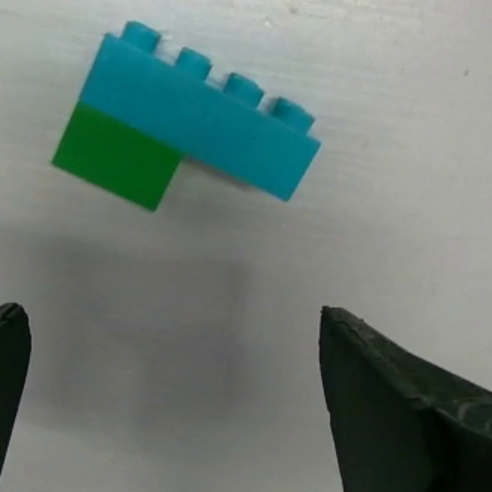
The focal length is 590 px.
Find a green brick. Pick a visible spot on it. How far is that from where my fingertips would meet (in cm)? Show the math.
Where the fingertips would meet: pixel (171, 319), depth ≈ 14.9 cm
Green brick: pixel (102, 150), depth ≈ 15.9 cm
Ahead = object depth - fingertip depth = 15.9 - 14.9 = 1.0 cm
Right of the fingertips ≈ -1.9 cm
Down from the fingertips ≈ -4.4 cm
Distance = sqrt(ahead^2 + right^2 + down^2) = sqrt(1.0^2 + (-1.9)^2 + (-4.4)^2) = 4.9 cm
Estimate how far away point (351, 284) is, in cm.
20.8
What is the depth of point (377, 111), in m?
0.185
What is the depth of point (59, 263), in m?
0.205
